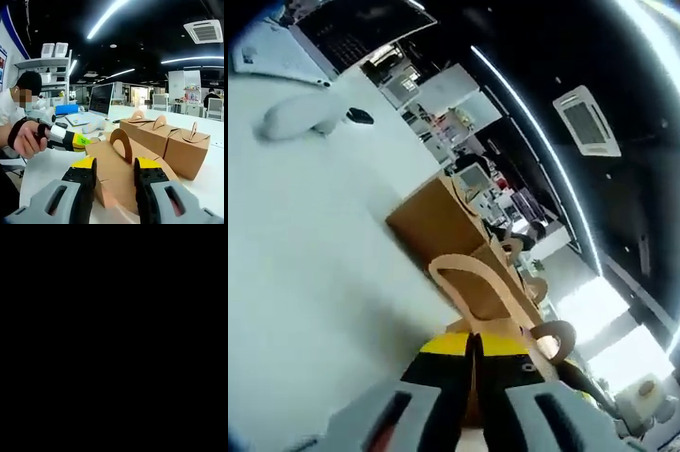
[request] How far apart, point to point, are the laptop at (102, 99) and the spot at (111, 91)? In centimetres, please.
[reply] 11.9
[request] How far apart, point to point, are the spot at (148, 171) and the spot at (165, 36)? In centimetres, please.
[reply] 298.8
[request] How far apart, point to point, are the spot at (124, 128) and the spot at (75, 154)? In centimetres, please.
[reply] 18.1
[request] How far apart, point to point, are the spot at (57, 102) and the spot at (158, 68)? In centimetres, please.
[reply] 466.2
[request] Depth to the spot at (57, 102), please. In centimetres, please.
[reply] 187.8
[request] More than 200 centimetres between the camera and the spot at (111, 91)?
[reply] nope
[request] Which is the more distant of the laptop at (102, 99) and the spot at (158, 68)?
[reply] spot at (158, 68)
